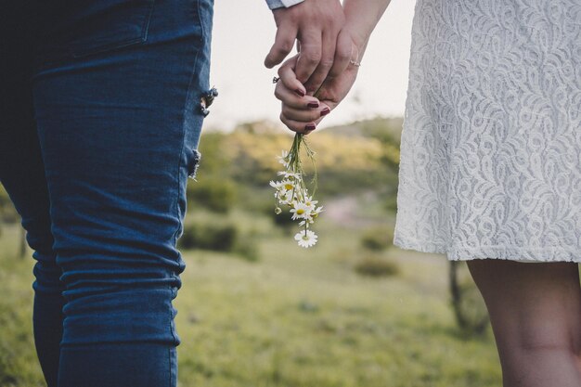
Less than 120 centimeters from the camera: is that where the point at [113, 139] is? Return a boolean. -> true
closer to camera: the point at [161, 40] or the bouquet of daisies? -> the point at [161, 40]
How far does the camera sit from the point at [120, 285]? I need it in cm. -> approx. 77.1 centimeters
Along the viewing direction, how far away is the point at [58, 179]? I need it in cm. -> approx. 78.5 centimeters
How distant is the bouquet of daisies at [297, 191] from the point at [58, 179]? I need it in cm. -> approx. 34.4 centimeters
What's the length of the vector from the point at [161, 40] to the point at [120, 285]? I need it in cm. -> approx. 23.0 centimeters
